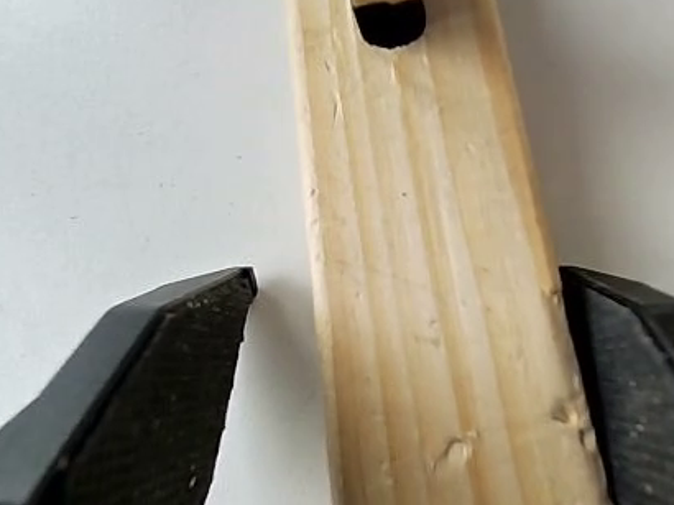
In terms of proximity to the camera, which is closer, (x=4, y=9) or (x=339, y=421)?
(x=339, y=421)

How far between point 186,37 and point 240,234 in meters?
0.045

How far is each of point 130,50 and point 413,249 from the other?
7.7cm

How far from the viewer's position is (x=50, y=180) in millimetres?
108

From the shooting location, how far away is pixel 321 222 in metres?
0.084

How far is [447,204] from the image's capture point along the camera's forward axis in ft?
0.264

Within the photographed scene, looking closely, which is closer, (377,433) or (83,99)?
(377,433)

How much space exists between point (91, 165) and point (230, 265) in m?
0.036

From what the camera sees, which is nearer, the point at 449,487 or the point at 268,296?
the point at 449,487

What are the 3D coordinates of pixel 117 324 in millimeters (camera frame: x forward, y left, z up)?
(72, 30, -10)

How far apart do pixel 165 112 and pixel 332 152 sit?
43 mm

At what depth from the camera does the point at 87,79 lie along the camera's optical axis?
0.363ft

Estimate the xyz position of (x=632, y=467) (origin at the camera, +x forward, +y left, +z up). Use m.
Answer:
(0.065, -0.040, -0.029)

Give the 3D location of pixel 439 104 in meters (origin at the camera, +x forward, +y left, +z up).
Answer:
(0.084, -0.018, 0.026)

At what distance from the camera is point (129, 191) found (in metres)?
0.106

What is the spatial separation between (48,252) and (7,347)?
19 millimetres

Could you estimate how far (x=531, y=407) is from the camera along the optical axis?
0.236ft

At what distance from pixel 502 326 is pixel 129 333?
0.053 metres

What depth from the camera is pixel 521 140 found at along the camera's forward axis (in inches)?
3.23

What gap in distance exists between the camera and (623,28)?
0.103m

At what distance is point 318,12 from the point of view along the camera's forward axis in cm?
9.2
